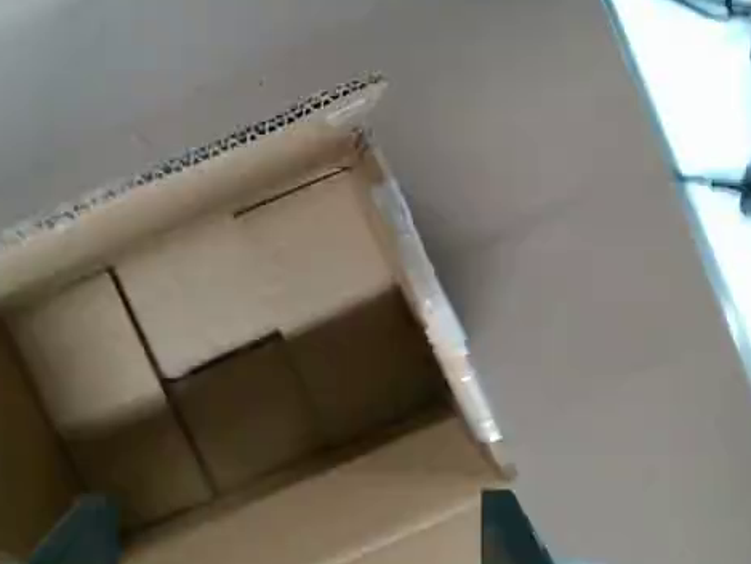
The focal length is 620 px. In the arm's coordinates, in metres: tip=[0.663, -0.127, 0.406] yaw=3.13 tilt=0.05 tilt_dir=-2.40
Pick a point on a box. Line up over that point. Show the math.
Box: pixel (220, 343)
Going straight down, the gripper lands at: (312, 306)
Gap right in the picture ≈ -0.082 m
Gap up in the picture ≈ -0.032 m
Picture right, in the arm's axes = (cos(yaw), sin(yaw)) = (cos(3.13), sin(3.13)) = (-1.000, 0.012)
Picture up, in the arm's axes = (-sin(yaw), cos(yaw)) = (-0.012, -1.000)
Move = gap right × picture right + gap up × picture up = -0.082 × (-1.000, 0.012) + (-0.032) × (-0.012, -1.000) = (0.082, 0.031) m
Goal = tip + move = (0.663, -0.127) + (0.082, 0.031) = (0.745, -0.096) m
Distance to move = √(0.082² + 0.031²) = 0.088 m
Lined up to begin with (within 0.02 m)? 0.088 ≥ 0.02, so no
